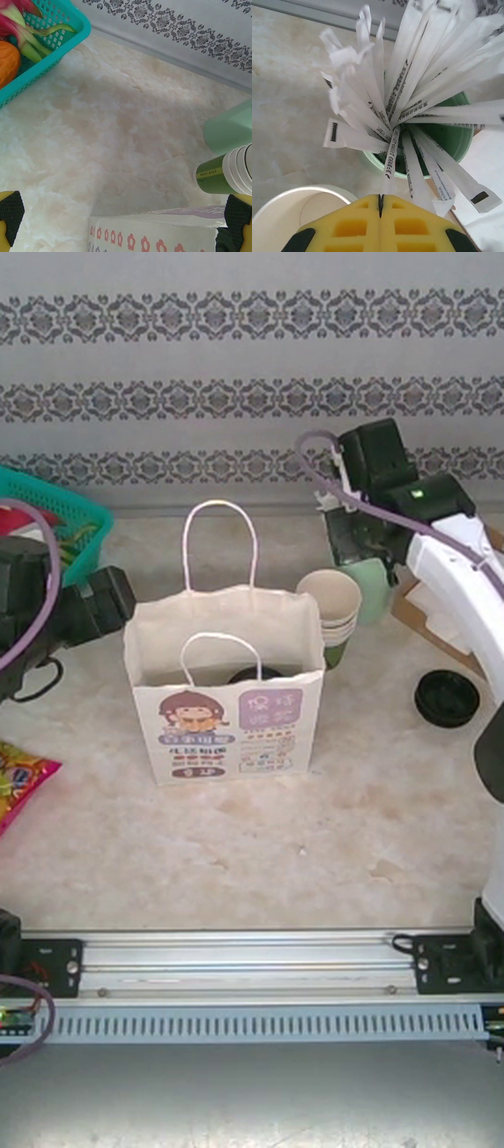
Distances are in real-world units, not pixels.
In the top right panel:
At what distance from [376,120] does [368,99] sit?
0.016m

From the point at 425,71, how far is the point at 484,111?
0.045 meters

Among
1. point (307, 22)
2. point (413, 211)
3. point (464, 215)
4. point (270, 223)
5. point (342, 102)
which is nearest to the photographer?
point (413, 211)

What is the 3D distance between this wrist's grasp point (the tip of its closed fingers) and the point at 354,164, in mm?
226

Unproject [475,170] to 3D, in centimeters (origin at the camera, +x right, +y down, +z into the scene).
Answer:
(15.0, 6.9, 31.1)

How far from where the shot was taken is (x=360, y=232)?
0.234 feet

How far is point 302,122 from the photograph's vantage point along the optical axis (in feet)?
1.049

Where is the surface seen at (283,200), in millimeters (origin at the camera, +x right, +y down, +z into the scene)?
(-74, 59, 161)

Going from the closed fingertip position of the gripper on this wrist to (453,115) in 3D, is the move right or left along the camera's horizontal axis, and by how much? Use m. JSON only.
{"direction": "right", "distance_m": 0.051}

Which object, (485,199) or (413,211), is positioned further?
(485,199)

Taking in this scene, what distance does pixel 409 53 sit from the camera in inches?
5.36

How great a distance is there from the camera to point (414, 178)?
127mm

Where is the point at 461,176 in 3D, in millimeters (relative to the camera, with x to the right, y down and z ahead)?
(54, 33, 133)

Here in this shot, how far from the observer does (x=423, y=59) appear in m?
0.131

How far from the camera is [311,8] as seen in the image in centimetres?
37.4

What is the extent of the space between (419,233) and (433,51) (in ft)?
0.337

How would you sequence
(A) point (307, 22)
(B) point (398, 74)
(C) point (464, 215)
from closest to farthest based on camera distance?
(B) point (398, 74) < (C) point (464, 215) < (A) point (307, 22)

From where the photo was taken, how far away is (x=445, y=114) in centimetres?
14.6

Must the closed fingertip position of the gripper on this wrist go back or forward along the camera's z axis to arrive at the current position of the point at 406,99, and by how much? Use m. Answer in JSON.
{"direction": "forward", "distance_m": 0.056}

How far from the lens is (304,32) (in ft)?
1.162

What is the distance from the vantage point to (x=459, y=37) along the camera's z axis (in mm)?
121

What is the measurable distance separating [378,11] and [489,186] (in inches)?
13.57

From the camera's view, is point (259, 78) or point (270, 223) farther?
point (259, 78)

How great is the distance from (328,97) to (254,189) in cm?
17.1

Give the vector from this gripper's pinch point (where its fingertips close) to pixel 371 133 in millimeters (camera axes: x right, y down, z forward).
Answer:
(-6, -31, 57)

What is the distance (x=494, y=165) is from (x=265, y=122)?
358mm

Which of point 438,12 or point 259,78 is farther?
point 259,78
